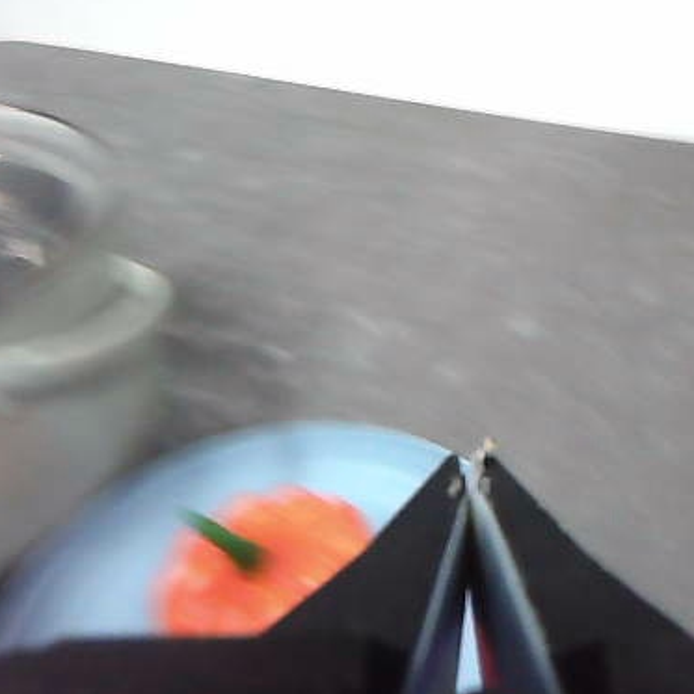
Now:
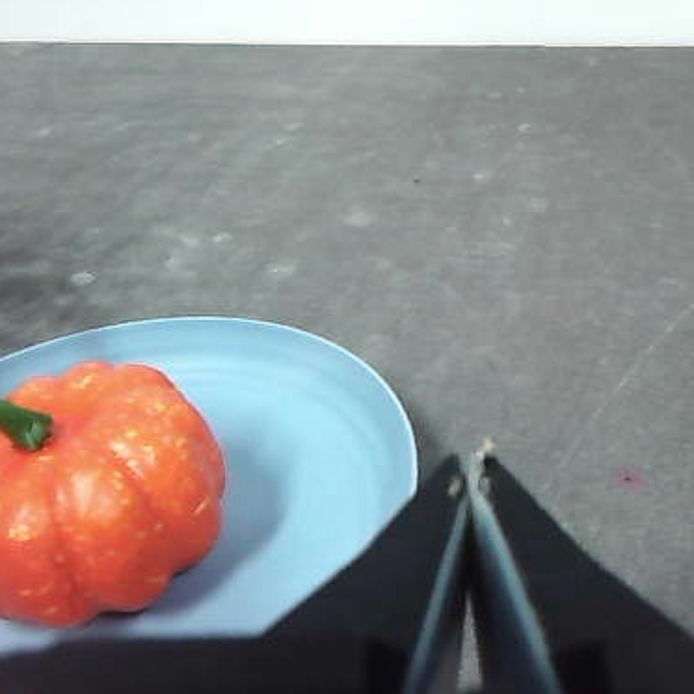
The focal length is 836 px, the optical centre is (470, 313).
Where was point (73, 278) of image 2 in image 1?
[271, 353]
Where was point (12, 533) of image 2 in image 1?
hidden
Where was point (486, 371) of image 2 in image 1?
[631, 525]
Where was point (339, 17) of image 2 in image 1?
[528, 93]
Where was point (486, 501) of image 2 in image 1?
on the gripper
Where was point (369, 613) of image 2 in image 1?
on the gripper
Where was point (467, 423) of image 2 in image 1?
hidden
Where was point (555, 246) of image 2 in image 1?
out of view
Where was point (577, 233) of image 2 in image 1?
out of view
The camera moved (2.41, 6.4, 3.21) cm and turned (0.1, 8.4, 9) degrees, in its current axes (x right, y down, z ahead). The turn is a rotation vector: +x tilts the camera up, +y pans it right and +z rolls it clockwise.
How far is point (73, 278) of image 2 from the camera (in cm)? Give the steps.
Match in image 1: (271, 353)
Lens distortion: small
Without the rotation = (271, 353) rotated by (-0.1, -8.4, -9) degrees = (146, 398)
Disparity in y = 398 − 278 = 120 px
Pixels from centre = 398 − 313 = 85 px
Depth = (focal length × move down − pixels from centre × move ahead) ÷ disparity = (836 × 6.4 − 85 × 3.21) ÷ 120 = (5350.4 − 272.85) ÷ 120 = 5077.55 ÷ 120 = 42.3 cm
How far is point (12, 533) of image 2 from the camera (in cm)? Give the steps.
Match in image 1: hidden, so can't triangulate
Estimated depth ≈ 22.2 cm
